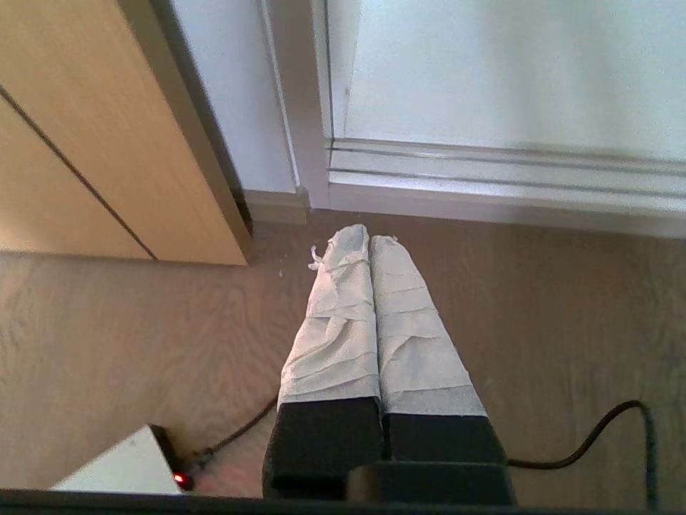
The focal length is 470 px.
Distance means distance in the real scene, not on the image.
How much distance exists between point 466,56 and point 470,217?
300 millimetres

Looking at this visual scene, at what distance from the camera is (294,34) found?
463mm

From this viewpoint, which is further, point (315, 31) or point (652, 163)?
point (652, 163)

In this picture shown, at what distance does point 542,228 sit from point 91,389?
75.1 cm

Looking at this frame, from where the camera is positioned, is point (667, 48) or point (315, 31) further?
point (667, 48)

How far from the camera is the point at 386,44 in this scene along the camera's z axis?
0.87 meters

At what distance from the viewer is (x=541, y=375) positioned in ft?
2.27

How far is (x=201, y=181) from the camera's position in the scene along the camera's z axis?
1.625 ft

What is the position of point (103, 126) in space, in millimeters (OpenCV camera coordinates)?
(-218, -119, 413)

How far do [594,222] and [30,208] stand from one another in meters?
0.83

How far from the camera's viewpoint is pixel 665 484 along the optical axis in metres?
0.63

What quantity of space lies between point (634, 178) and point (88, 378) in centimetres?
89.4

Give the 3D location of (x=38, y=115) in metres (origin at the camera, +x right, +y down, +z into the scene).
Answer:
(-0.272, -0.126, 0.400)

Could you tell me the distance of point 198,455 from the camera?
62.8cm

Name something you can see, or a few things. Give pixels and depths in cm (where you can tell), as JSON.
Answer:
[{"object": "wood floor", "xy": [41, 344], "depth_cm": 68.9}, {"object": "light wooden cabinet", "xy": [5, 129], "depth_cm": 42.2}, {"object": "black cable", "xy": [599, 428]}]

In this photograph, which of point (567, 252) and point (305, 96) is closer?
point (305, 96)

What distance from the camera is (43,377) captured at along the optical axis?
0.67 m

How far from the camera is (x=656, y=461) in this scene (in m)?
0.65
